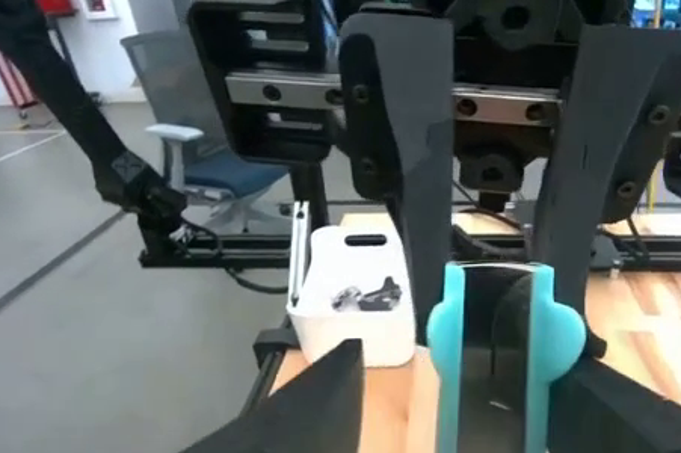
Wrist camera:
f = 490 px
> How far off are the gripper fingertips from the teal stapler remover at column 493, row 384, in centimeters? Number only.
1.7
